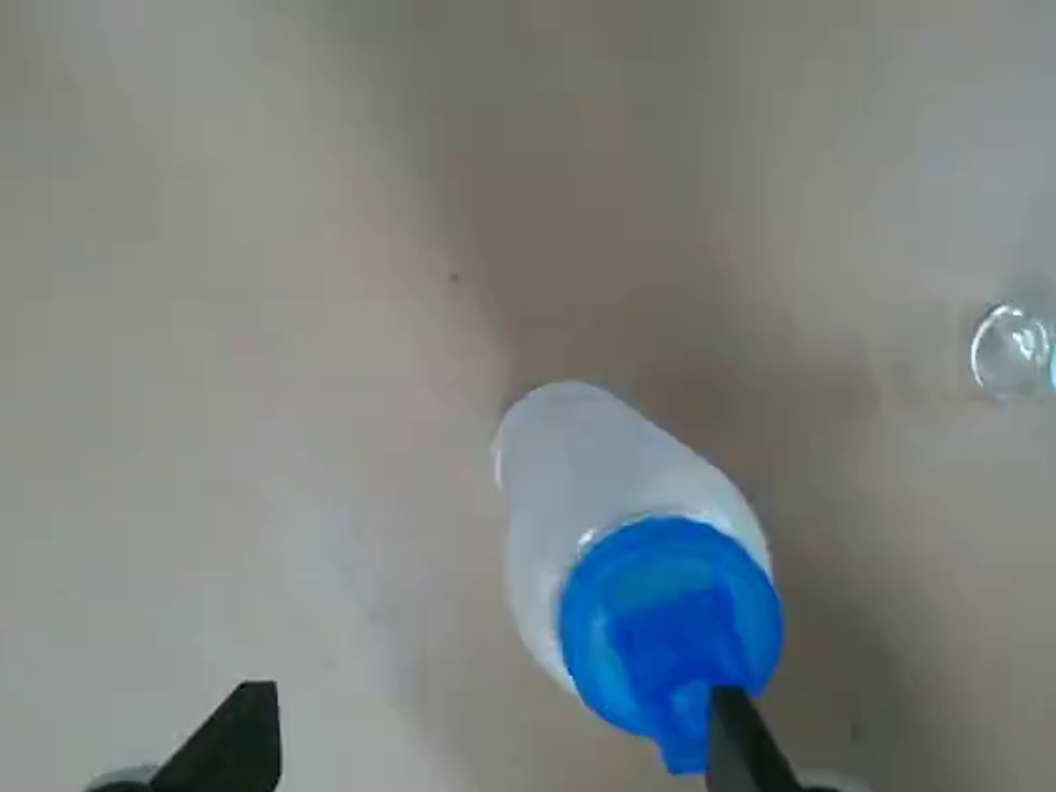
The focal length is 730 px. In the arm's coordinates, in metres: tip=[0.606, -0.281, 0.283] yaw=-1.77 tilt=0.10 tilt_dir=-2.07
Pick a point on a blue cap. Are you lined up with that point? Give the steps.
Blue cap: at (670, 624)
Spot straight below the gripper: (484, 471)
Offset right in the picture ≈ 0.042 m
Offset up in the picture ≈ 0.008 m (as if seen from straight overhead; perspective puts the point's pixel below the landing spot)
Picture right, in the arm's axes = (cos(yaw), sin(yaw)) = (cos(-1.77), sin(-1.77)) = (-0.198, -0.980)
Picture up, in the arm's axes = (-sin(yaw), cos(yaw)) = (0.980, -0.198)
Move = offset right * picture right + offset up * picture up = 0.042 * (-0.198, -0.980) + 0.008 * (0.980, -0.198) = (0.000, -0.043) m
New position = tip + move = (0.606, -0.281) + (0.000, -0.043) = (0.606, -0.324) m
Distance to move = sqrt(0.000^2 + (-0.043)^2) = 0.043 m
Lined up (within 0.02 m)? 0.043 >= 0.02, so no
